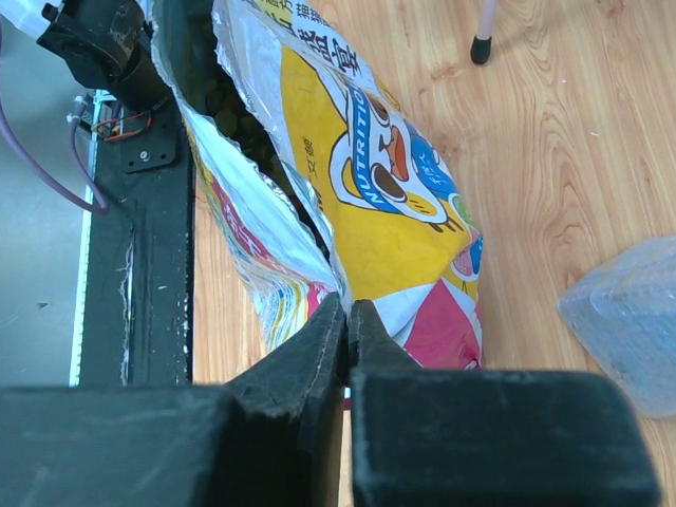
please estimate depth for the surface at column 70, row 255
No need to be exact. Reply in plain English.
In camera coordinates, the surface at column 70, row 255 has a depth of 52 cm.
Find the distance between the surface at column 632, row 261 and the camera. No need to be exact. Reply in plain English.
Looking through the camera, the surface at column 632, row 261 is about 30 cm away.
Is it the case that the surface at column 66, row 273 is closer to the camera than the surface at column 656, row 83? Yes or no?
No
Camera-to-surface at column 368, row 465 range? No need to be exact. Reply in plain English.
The camera is separated from the surface at column 368, row 465 by 3 cm.
How long would a straight line from the surface at column 632, row 261 to the surface at column 368, row 465 be? No need to be exact. Reply in plain English.
The segment joining the surface at column 632, row 261 and the surface at column 368, row 465 has a length of 34 cm.
